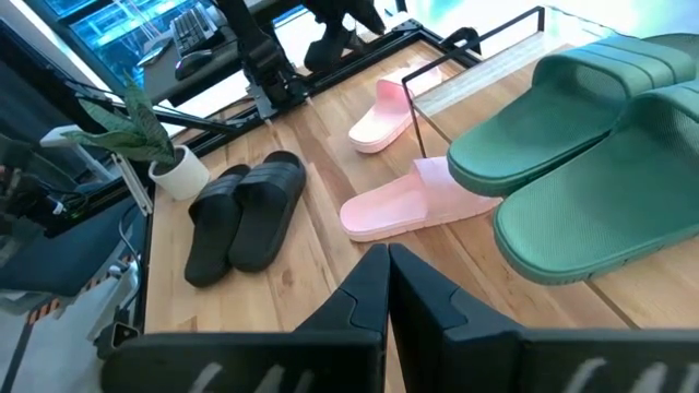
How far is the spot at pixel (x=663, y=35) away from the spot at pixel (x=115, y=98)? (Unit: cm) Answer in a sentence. The actual distance between the spot at pixel (x=663, y=35) and the spot at pixel (x=115, y=98) is close to 89.0 centimeters.
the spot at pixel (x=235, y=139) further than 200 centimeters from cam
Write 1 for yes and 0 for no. 0
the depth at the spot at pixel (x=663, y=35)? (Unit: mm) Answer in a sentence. The camera is separated from the spot at pixel (x=663, y=35) by 328 millimeters.
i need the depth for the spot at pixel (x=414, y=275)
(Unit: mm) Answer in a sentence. Measured from the camera, the spot at pixel (x=414, y=275) is 82 millimeters away.
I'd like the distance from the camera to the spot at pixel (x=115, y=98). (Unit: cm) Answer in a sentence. The distance between the lens and the spot at pixel (x=115, y=98) is 73.3 centimeters.
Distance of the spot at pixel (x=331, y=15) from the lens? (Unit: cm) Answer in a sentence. The camera sees the spot at pixel (x=331, y=15) at a depth of 52.3 centimeters.
